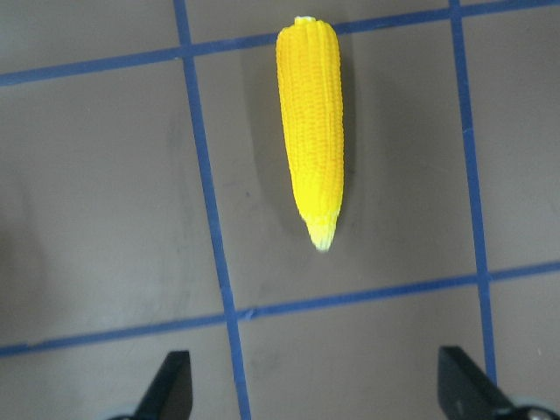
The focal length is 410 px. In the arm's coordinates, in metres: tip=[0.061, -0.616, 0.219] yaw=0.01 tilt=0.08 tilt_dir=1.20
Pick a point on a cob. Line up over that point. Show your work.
Cob: pixel (308, 56)
Where the gripper would land: (290, 267)
Error right in the image ≈ 0.016 m
Error up in the image ≈ 0.172 m
Image right, in the arm's axes = (cos(yaw), sin(yaw)) = (cos(0.01), sin(0.01)) = (1.000, 0.010)
Image up, in the arm's axes = (-sin(yaw), cos(yaw)) = (-0.010, 1.000)
Move = error right × image right + error up × image up = 0.016 × (1.000, 0.010) + 0.172 × (-0.010, 1.000) = (0.014, 0.172) m
Target = tip + move = (0.061, -0.616) + (0.014, 0.172) = (0.075, -0.444) m
Length of the move = √(0.014² + 0.172²) = 0.173 m
Already lined up (within 0.02 m)? 0.173 ≥ 0.02, so no
